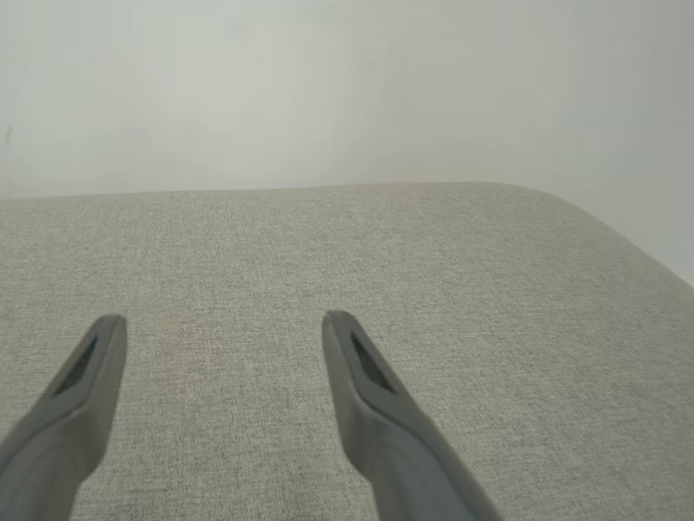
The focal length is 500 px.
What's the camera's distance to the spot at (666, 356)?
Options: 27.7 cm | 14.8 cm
27.7 cm
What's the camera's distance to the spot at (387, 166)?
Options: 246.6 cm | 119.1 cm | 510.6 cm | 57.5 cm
57.5 cm
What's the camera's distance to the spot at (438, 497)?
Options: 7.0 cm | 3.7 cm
7.0 cm
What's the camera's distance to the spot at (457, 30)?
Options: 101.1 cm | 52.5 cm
52.5 cm
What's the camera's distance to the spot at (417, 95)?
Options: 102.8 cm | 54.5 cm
54.5 cm
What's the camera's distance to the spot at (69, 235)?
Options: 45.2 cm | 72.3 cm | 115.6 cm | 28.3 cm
28.3 cm
